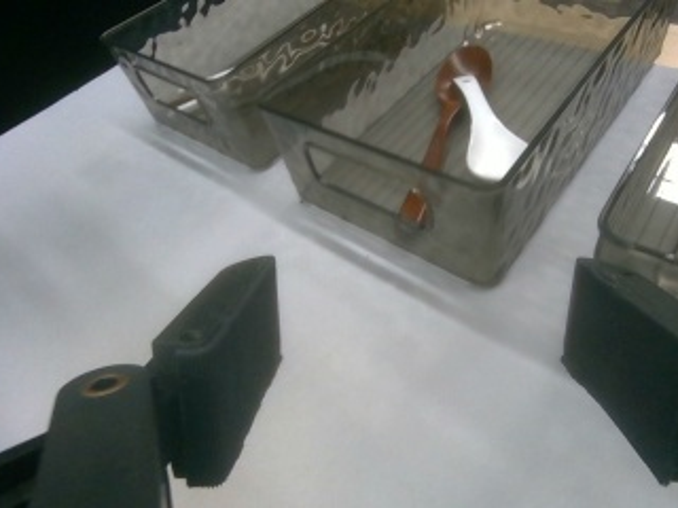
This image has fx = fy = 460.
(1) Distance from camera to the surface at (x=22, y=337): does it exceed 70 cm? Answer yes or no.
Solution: no
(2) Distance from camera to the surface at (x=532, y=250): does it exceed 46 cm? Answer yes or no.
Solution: no
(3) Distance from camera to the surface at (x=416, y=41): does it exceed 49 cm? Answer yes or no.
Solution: no
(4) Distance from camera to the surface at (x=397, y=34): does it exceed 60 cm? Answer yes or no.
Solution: no
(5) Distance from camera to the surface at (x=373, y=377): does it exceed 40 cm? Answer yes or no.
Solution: no
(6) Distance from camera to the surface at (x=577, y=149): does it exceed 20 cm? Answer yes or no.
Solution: yes
